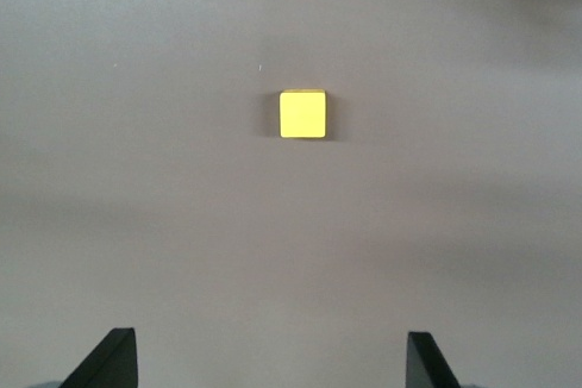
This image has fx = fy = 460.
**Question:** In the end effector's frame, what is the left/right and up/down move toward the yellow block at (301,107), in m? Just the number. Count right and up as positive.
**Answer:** [0.009, 0.093]

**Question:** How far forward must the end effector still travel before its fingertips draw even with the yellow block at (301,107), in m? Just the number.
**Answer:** 0.337

